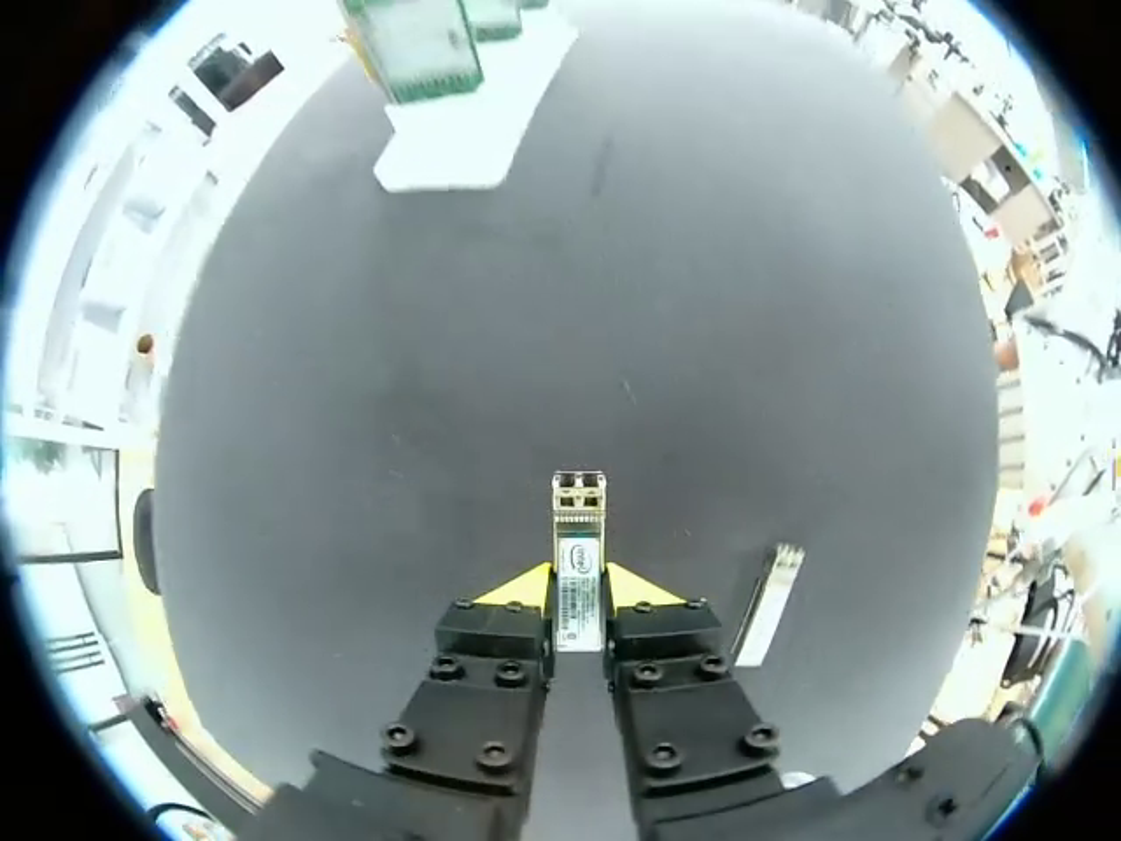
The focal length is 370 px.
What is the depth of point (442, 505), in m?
0.146
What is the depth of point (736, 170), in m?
0.159
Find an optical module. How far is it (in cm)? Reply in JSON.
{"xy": [578, 528], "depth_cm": 10.3}
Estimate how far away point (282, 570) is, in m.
0.144
